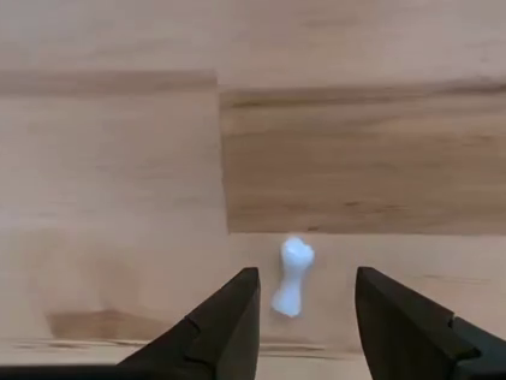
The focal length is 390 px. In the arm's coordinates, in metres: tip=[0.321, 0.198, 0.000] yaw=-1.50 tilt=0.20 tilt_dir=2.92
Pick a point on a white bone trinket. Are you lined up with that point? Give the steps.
White bone trinket: pixel (293, 275)
Spot straight below the gripper: (313, 264)
Error right in the picture ≈ -0.006 m
Error up in the picture ≈ -0.005 m
Picture right, in the arm's axes = (cos(yaw), sin(yaw)) = (cos(-1.50), sin(-1.50)) = (0.071, -0.997)
Picture up, in the arm's axes = (-sin(yaw), cos(yaw)) = (0.997, 0.071)
Move = error right × picture right + error up × picture up = -0.006 × (0.071, -0.997) + (-0.005) × (0.997, 0.071) = (-0.005, 0.006) m
Goal = tip + move = (0.321, 0.198) + (-0.005, 0.006) = (0.316, 0.204) m
Length of the move = √((-0.005)² + 0.006²) = 0.008 m
Lined up (within 0.02 m)? 0.008 < 0.02, so yes
